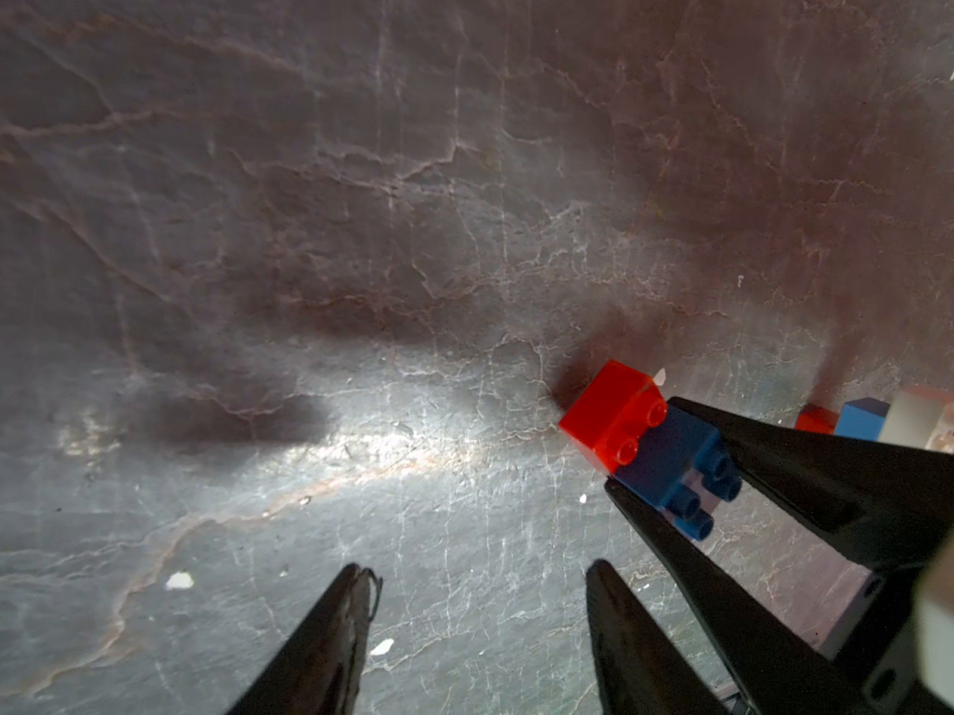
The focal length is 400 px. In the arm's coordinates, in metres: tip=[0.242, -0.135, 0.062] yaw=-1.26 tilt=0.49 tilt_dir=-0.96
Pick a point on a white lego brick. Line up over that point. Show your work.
White lego brick: pixel (928, 413)
Going straight down, the gripper lands at: (409, 466)
Gap right in the picture ≈ 0.259 m
Gap up in the picture ≈ -0.015 m, ignoring height (the point only appears above the landing spot because of the viewpoint)
Picture right, in the arm's axes = (cos(yaw), sin(yaw)) = (cos(-1.26), sin(-1.26)) = (0.306, -0.952)
Picture up, in the arm's axes = (-sin(yaw), cos(yaw)) = (0.952, 0.306)
Move = gap right × picture right + gap up × picture up = 0.259 × (0.306, -0.952) + (-0.015) × (0.952, 0.306) = (0.065, -0.251) m
Goal = tip + move = (0.242, -0.135) + (0.065, -0.251) = (0.307, -0.386) m
Distance to move = √(0.065² + (-0.251)²) = 0.259 m
Lined up before the move (within 0.02 m)? 0.259 ≥ 0.02, so no
